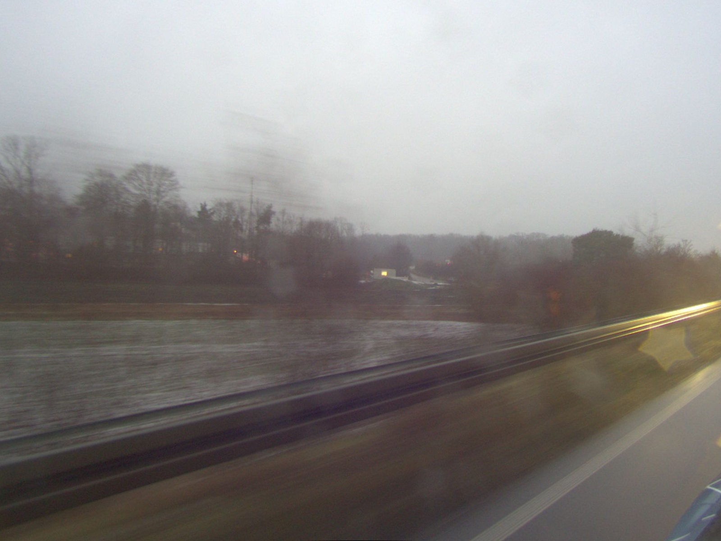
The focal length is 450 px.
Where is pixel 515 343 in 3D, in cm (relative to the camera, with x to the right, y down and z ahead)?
(357, 162, 1028)

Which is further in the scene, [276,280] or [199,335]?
[276,280]

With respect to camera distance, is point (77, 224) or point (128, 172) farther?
point (128, 172)

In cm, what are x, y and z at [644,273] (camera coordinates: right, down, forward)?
(1212, 13, 1910)

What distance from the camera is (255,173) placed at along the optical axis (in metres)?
6.71

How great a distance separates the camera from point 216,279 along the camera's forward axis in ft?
18.3

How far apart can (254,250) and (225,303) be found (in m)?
0.95

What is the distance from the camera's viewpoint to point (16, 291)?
4.68 m

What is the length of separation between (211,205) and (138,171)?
983 millimetres

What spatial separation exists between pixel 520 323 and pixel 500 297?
1.20 metres

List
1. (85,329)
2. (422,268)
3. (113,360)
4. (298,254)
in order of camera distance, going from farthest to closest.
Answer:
(113,360) > (422,268) > (298,254) > (85,329)

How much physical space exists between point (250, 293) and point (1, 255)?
3.10 metres

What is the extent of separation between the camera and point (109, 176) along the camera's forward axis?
5893 mm

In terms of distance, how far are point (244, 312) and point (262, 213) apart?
138 centimetres

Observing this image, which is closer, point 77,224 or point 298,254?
point 77,224

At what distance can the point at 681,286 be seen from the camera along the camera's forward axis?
1894 cm

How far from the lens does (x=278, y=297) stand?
20.8ft

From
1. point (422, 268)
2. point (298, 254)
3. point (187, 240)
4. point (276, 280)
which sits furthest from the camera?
point (422, 268)

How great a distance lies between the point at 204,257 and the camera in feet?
18.8

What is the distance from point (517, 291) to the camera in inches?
473

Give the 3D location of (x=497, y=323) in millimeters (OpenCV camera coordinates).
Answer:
(3076, 1137, 10054)

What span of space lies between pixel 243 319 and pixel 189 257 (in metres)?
1.16

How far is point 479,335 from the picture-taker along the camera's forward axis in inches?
369
